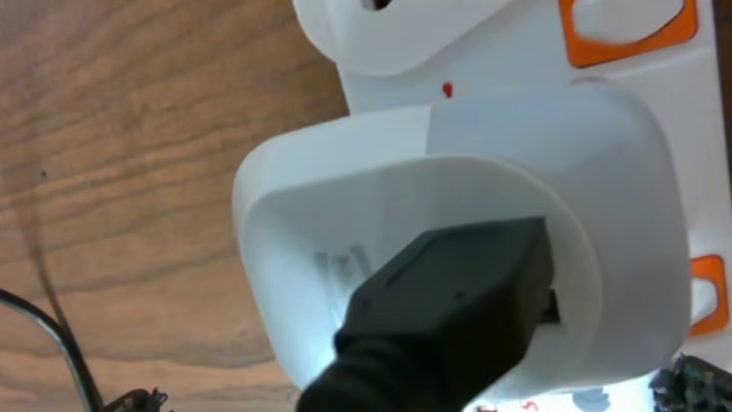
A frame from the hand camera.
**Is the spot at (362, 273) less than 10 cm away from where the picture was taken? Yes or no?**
Yes.

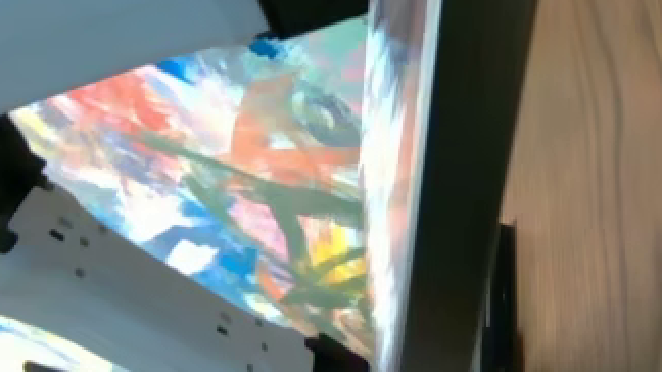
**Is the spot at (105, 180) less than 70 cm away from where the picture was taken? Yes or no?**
No.

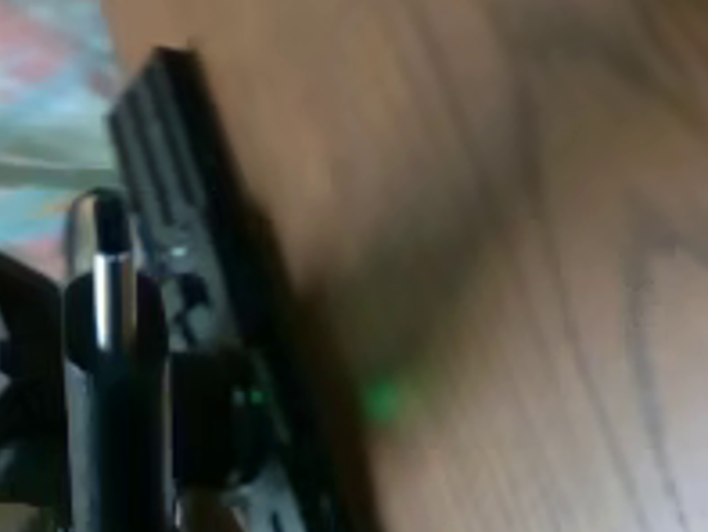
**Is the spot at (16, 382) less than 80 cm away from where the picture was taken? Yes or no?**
Yes.

